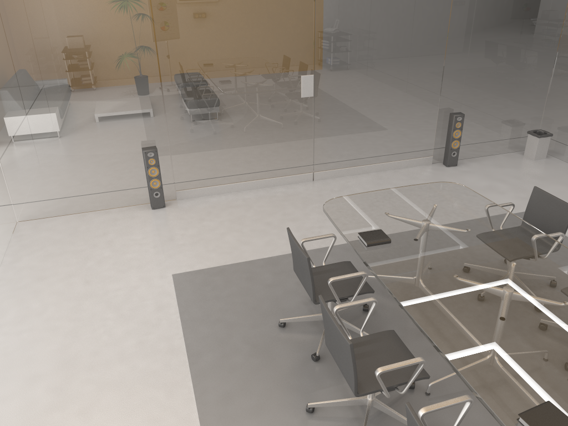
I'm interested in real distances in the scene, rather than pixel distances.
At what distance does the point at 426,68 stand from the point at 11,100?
15.2 ft

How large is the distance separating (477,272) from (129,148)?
12.7 ft

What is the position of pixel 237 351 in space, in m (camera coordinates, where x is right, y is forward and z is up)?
(-0.33, 3.51, -0.99)

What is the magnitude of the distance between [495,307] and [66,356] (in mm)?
2875

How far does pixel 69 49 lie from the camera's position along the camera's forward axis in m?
4.80

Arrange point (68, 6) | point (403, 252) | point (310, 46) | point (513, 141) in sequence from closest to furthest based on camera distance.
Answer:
point (403, 252)
point (68, 6)
point (310, 46)
point (513, 141)

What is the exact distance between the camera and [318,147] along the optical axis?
605cm

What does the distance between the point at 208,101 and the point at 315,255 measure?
6.96 ft

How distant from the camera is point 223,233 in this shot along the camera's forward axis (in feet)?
16.6

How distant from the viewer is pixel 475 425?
292cm

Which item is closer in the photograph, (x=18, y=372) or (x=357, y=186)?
(x=18, y=372)

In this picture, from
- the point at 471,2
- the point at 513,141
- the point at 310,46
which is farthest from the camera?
the point at 513,141

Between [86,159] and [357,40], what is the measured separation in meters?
3.29

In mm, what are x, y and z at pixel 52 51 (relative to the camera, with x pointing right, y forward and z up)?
(-2242, 4763, 1566)

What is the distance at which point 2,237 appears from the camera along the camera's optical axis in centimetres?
478

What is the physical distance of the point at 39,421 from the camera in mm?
3008

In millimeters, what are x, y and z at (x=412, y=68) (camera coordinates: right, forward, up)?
(1557, 5966, 1752)

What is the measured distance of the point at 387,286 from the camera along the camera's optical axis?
2.96m

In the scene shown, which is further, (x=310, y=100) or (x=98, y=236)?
(x=310, y=100)

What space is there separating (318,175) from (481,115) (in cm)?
239

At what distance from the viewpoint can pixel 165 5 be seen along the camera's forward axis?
487 cm

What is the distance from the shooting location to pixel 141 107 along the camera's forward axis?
206 inches

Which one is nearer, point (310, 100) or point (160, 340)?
point (160, 340)
